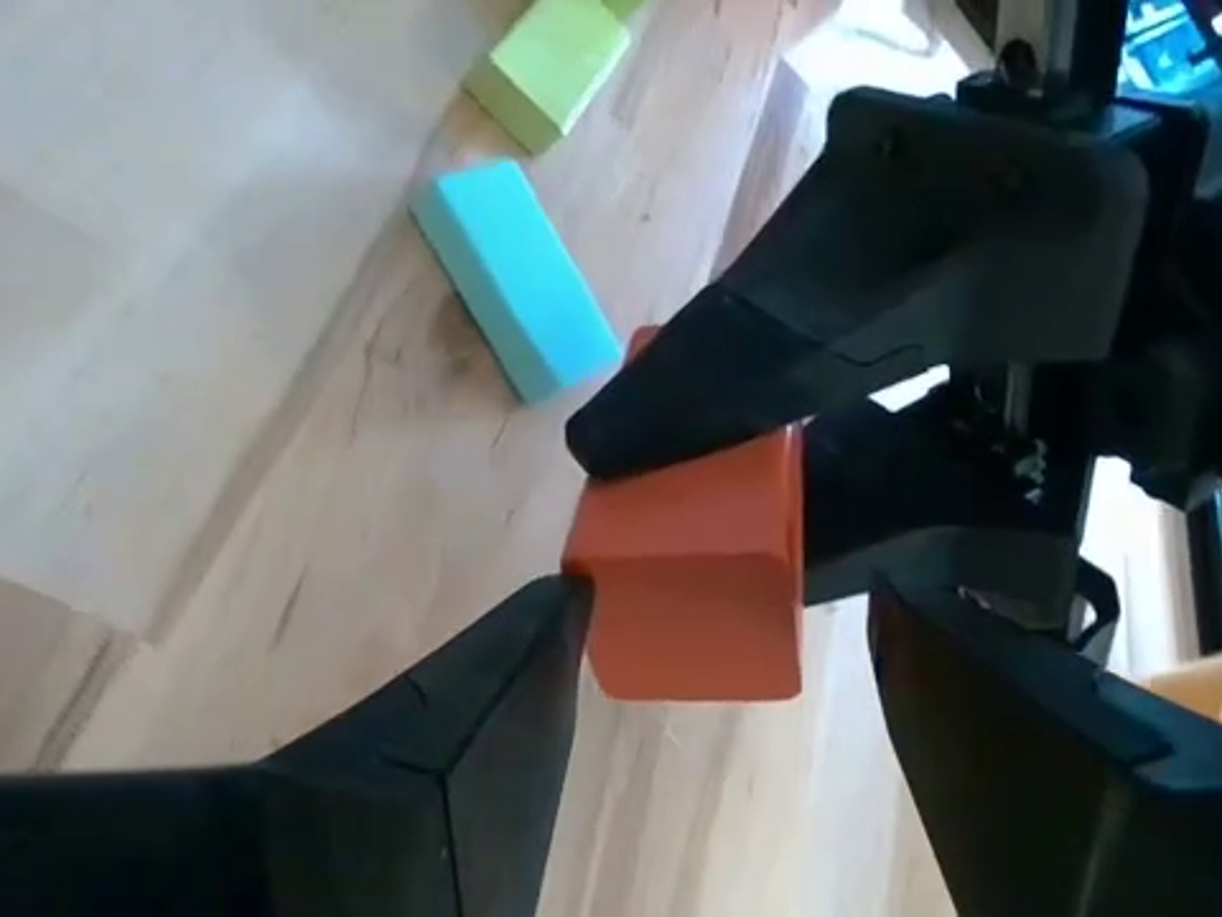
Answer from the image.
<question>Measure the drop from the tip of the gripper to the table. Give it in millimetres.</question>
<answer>97 mm.</answer>
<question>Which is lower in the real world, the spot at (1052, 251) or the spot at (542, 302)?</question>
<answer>The spot at (542, 302).</answer>
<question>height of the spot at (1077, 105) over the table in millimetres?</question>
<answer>142 mm.</answer>
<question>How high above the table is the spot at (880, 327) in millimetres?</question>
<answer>116 mm.</answer>
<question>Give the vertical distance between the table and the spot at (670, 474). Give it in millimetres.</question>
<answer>93 mm.</answer>
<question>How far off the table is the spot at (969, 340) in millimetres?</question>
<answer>121 mm.</answer>
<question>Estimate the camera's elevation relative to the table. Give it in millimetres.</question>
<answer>173 mm.</answer>
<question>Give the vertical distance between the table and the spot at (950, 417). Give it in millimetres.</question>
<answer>93 mm.</answer>
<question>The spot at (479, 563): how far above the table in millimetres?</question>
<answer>0 mm.</answer>
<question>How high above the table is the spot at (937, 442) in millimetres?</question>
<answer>93 mm.</answer>
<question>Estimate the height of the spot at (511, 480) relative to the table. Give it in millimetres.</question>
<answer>0 mm.</answer>
